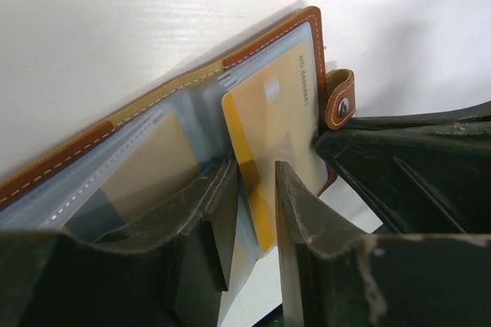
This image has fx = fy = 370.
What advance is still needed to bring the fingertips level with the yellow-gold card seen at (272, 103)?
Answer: Roughly 0.9 in
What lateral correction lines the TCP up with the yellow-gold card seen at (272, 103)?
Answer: Right by 0.3 in
